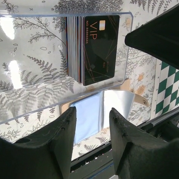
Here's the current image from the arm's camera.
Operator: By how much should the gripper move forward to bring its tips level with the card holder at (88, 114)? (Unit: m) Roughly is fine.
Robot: It's 0.08m.
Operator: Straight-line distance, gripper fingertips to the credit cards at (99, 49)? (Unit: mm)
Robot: Distance is 87mm.
